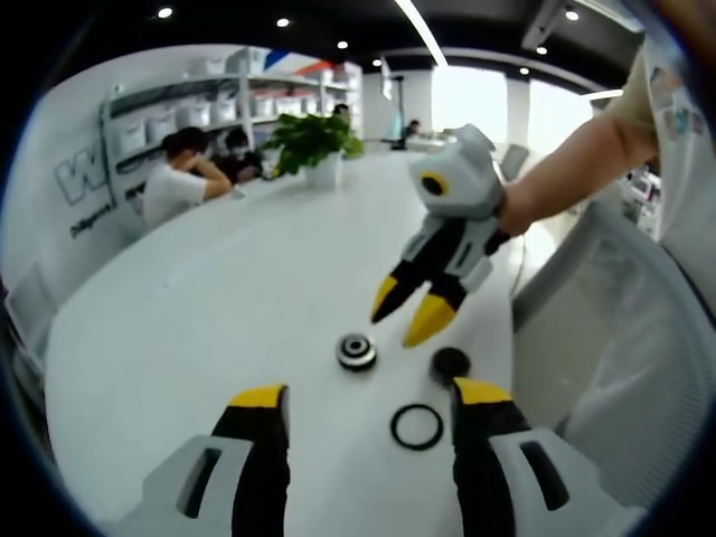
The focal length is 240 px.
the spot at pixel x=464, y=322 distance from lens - 27cm.
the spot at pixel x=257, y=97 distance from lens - 187cm.
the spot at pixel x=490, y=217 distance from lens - 18cm.
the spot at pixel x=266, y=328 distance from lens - 28cm.
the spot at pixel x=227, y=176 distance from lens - 156cm.
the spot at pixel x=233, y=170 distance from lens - 160cm.
